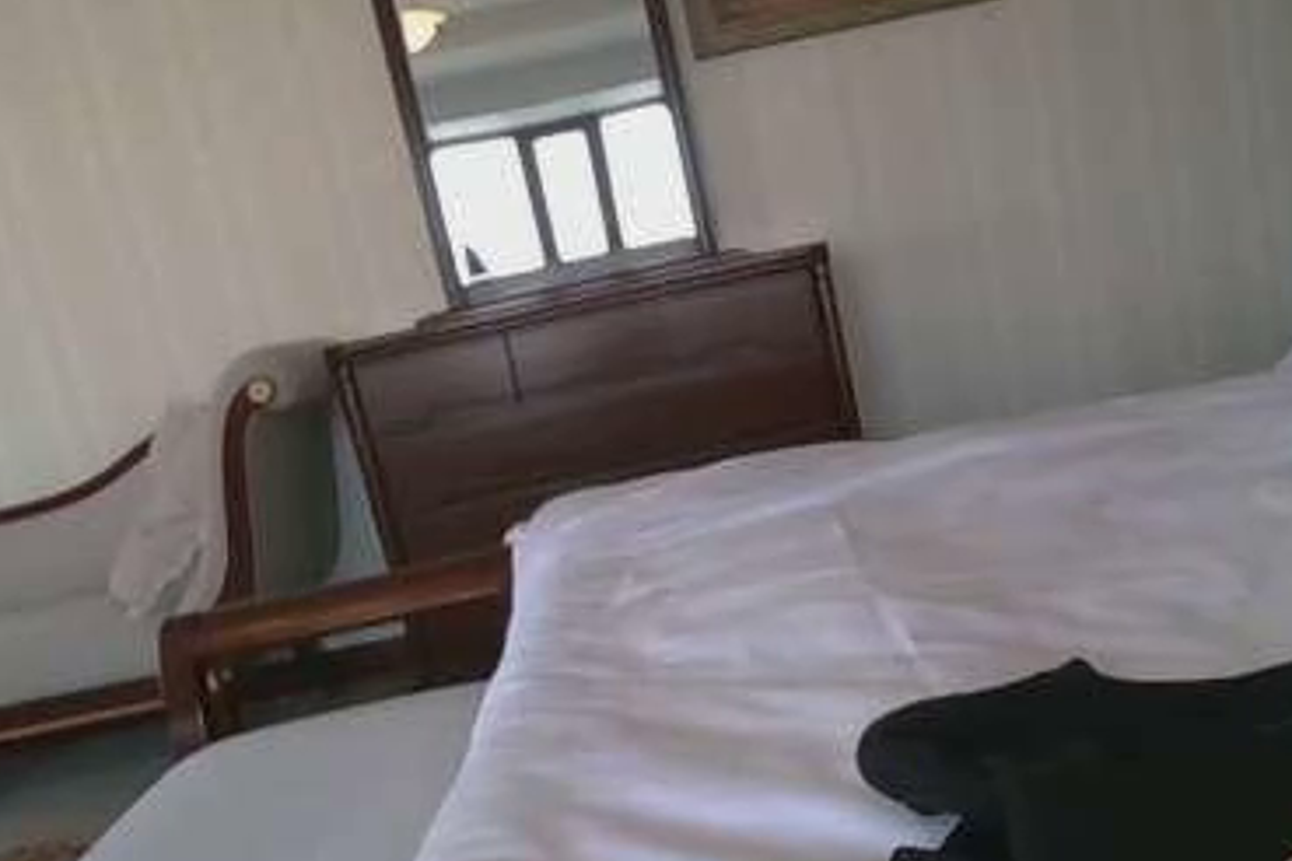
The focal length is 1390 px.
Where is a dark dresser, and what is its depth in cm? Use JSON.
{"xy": [484, 411], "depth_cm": 313.0}
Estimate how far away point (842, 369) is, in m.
3.199
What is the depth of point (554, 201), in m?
3.474
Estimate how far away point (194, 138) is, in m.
3.391
